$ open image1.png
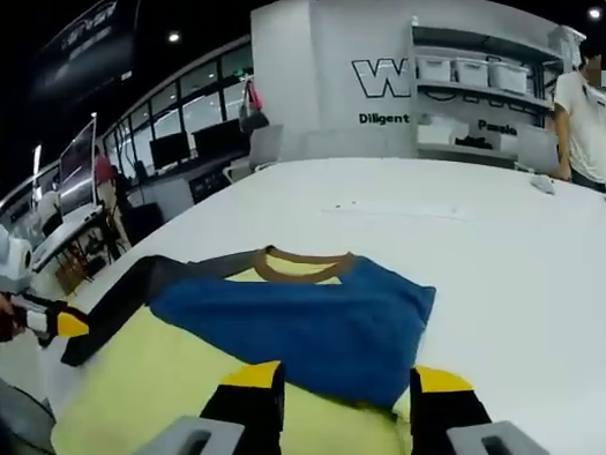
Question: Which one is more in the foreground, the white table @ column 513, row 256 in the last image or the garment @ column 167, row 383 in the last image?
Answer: The garment.

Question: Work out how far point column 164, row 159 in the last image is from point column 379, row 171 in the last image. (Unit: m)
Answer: 2.550 metres.

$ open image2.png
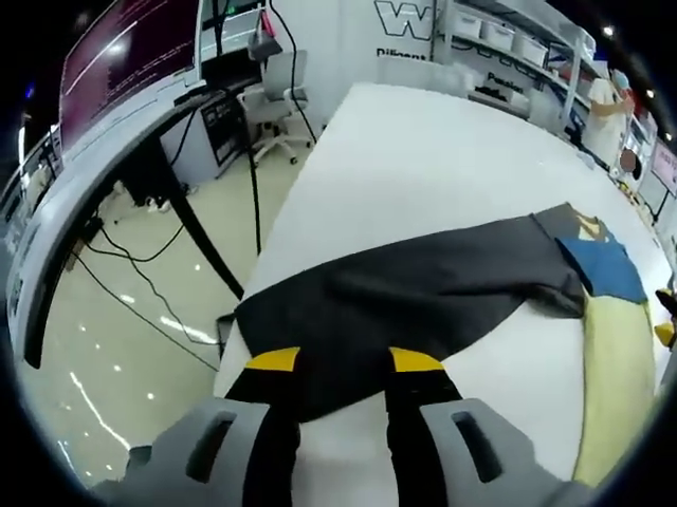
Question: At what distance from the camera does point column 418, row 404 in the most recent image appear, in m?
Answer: 0.062 metres.

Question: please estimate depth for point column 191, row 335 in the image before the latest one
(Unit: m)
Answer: 0.223 metres.

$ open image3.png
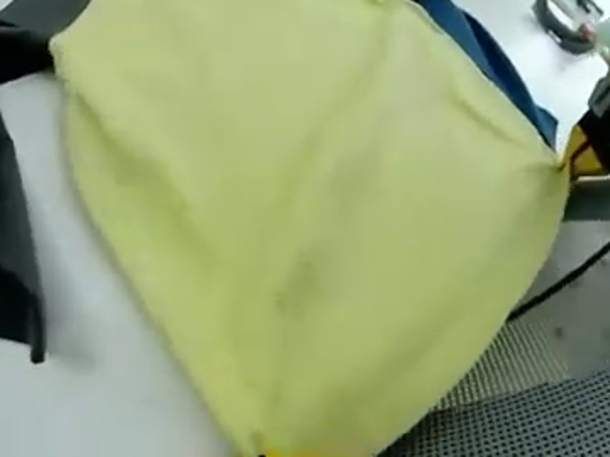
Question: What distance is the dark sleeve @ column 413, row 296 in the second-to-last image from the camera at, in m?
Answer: 0.139 metres.

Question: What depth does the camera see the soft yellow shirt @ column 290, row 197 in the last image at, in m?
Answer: 0.164 metres.

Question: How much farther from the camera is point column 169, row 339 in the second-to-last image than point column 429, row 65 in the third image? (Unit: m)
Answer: 0.574 metres.

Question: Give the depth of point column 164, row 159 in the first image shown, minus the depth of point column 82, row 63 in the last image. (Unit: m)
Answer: 2.232 metres.

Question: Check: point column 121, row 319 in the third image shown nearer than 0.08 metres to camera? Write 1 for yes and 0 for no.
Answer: 0

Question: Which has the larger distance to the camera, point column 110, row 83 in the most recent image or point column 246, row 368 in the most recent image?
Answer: Point column 110, row 83 in the most recent image.

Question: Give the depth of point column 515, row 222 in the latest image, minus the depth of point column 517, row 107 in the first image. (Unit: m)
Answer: -1.361 metres.

